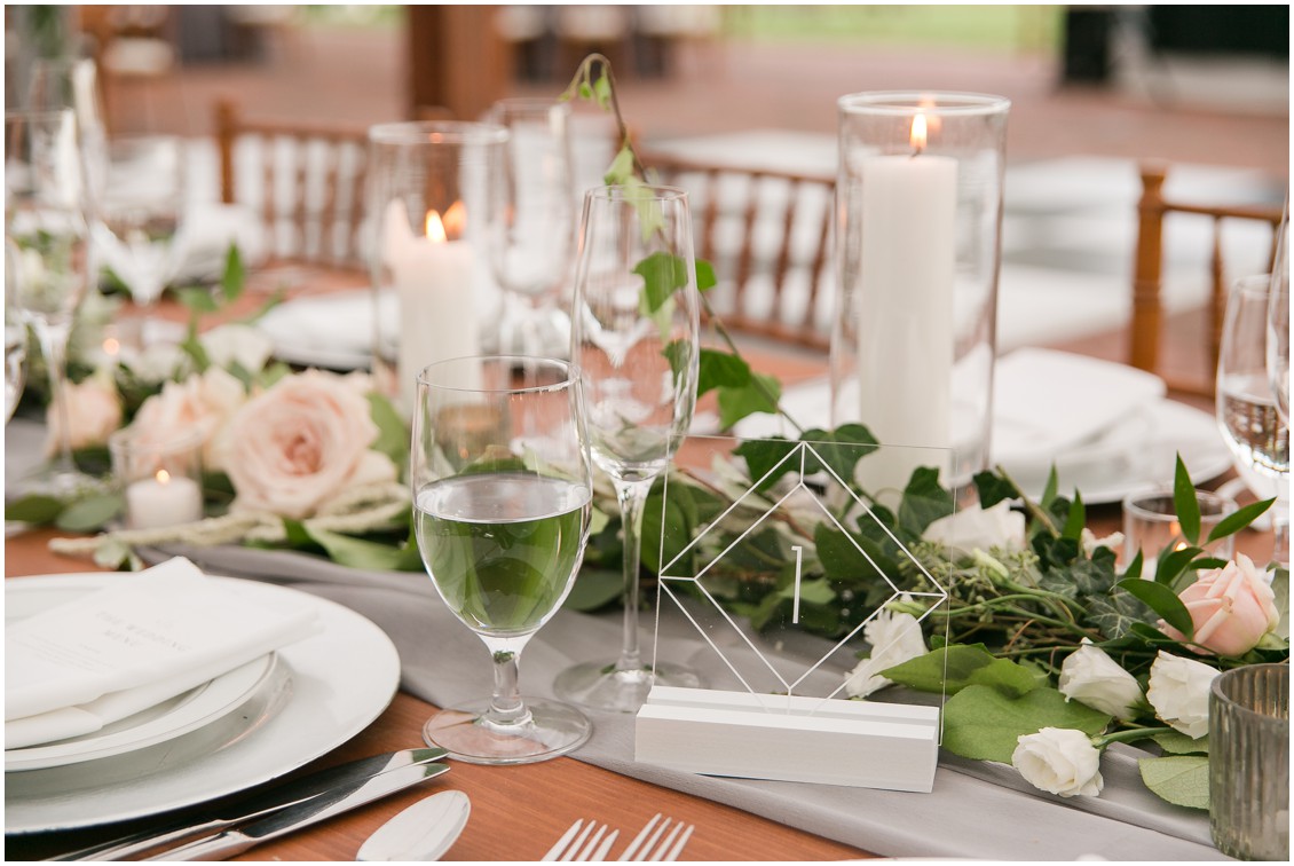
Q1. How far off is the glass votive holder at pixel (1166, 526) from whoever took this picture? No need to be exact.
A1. about 106 cm

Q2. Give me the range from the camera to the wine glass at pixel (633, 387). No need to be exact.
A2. about 96 cm

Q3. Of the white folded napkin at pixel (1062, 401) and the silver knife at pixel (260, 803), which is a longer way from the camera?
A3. the white folded napkin

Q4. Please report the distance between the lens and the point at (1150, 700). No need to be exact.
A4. about 89 cm

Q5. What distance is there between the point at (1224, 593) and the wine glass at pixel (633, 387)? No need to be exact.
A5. about 26 cm

